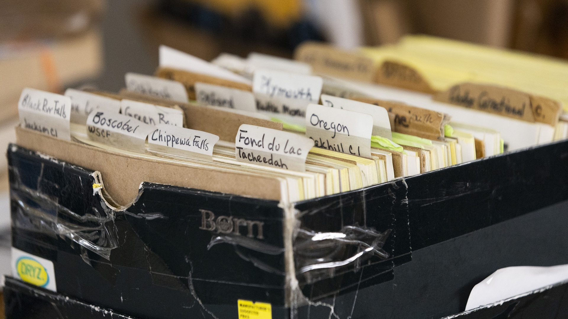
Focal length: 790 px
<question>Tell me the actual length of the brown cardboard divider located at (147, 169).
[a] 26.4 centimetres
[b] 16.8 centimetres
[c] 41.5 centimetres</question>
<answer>[b]</answer>
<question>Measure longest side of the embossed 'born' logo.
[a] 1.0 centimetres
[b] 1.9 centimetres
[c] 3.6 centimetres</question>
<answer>[c]</answer>
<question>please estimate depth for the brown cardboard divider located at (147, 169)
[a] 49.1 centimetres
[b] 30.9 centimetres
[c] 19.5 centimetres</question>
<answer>[a]</answer>
